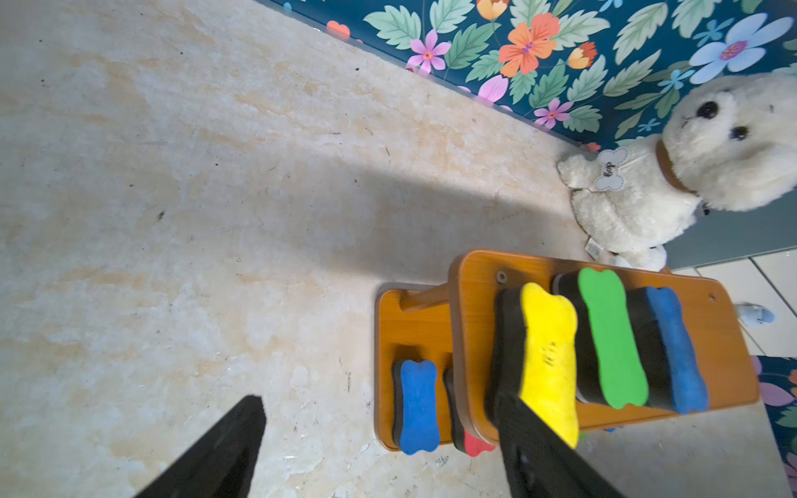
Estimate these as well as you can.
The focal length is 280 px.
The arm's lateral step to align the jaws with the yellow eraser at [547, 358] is 8 centimetres right.
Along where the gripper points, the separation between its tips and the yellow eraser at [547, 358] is 4 centimetres.
